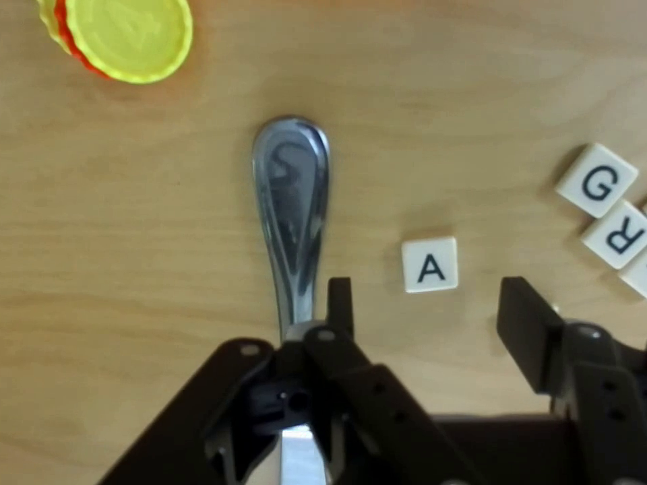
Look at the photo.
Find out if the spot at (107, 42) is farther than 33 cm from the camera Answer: No
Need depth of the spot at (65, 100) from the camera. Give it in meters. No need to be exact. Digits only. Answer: 0.16
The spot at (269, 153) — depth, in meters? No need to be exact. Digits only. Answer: 0.16
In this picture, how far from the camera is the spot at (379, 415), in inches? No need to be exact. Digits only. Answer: 3
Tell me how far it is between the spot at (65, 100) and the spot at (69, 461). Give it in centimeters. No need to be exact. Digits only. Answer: 15
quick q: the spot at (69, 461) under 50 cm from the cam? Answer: Yes
